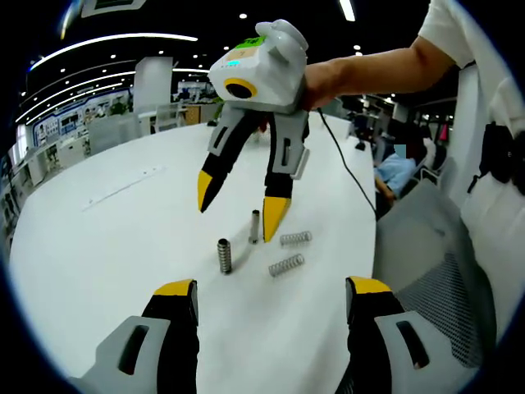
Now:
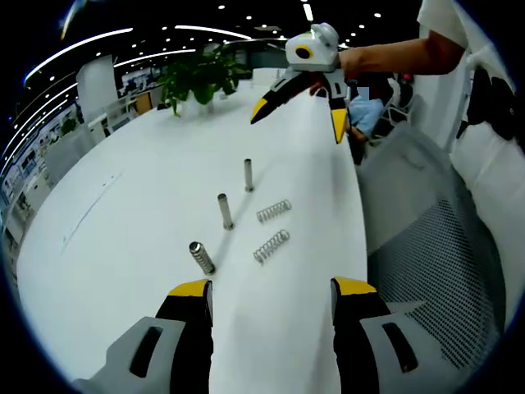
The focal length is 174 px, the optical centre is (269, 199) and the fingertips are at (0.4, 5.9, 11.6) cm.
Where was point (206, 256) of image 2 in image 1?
[229, 255]
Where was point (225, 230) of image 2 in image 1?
[248, 243]
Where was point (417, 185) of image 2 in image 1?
[431, 244]
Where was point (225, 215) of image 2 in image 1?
[253, 230]
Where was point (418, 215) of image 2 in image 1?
[425, 267]
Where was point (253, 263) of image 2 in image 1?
[267, 275]
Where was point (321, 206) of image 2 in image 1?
[338, 244]
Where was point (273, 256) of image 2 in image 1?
[286, 275]
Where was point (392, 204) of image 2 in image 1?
[402, 255]
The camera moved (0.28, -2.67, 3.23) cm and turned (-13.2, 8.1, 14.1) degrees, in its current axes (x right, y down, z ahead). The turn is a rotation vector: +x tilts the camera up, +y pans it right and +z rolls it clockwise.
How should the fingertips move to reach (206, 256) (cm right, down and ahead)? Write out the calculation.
Same point in image 1: (229, 255)
Lens distortion: small
With the camera's turn undone = (229, 255) rotated by (13.2, -8.1, -14.1) degrees = (215, 225)
Disparity in y = 225 - 256 = -31 px
Pixels from centre = 225 - 199 = 26 px
Depth = (focal length · move down - pixels from centre · move ahead) / disparity = (174 · (-2.67) - 26 · 3.23) / (-31) = (-464.58 - 83.98) / (-31) = -548.56 / (-31) = 17.7 cm
Right of the camera ≈ -7.0 cm
Down from the camera ≈ 6.3 cm
From the fingertips = (right, down, depth) - fingertips = (-7.0, 6.3, 17.7) - (0.4, 5.9, 11.6) = (-7.4, 0.4, 6.1) cm
Would the fingertips close on that exact spot? no
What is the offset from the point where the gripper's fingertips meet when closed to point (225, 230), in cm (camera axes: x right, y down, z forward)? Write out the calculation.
Same point in image 1: (248, 243)
Lens distortion: small
With the camera's turn undone = (248, 243) rotated by (13.2, -8.1, -14.1) degrees = (230, 210)
Disparity in y = 210 - 230 = -20 px
Pixels from centre = 210 - 199 = 11 px
Depth = (focal length · move down - pixels from centre · move ahead) / disparity = (174 · (-2.67) - 11 · 3.23) / (-20) = (-464.58 - 35.53) / (-20) = -500.11 / (-20) = 25.0 cm
Right of the camera ≈ -6.5 cm
Down from the camera ≈ 4.5 cm
From the fingertips = (right, down, depth) - fingertips = (-6.5, 4.5, 25.0) - (0.4, 5.9, 11.6) = (-6.9, -1.4, 13.4) cm
Would the fingertips close on that exact spot? no
